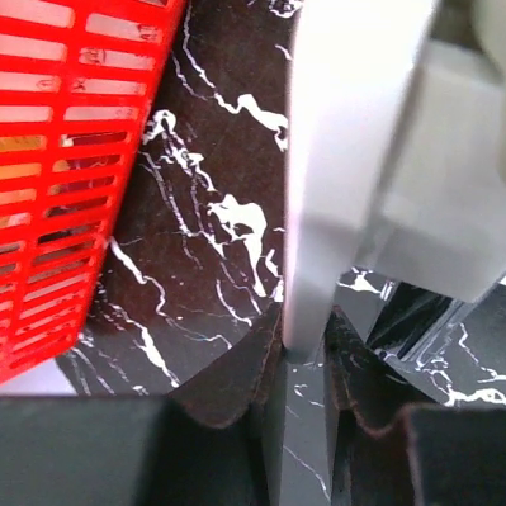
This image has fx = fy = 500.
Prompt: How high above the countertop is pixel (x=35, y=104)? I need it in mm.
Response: 79 mm.

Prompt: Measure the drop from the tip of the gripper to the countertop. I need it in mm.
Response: 79 mm.

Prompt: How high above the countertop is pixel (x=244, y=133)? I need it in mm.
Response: 0 mm.

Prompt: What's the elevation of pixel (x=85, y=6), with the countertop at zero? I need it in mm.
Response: 65 mm.

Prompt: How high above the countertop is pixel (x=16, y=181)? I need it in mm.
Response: 80 mm.

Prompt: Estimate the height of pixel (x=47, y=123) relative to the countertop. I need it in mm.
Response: 70 mm.

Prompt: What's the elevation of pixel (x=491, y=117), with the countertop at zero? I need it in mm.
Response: 126 mm.

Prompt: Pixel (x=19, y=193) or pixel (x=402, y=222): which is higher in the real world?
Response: Pixel (x=402, y=222).

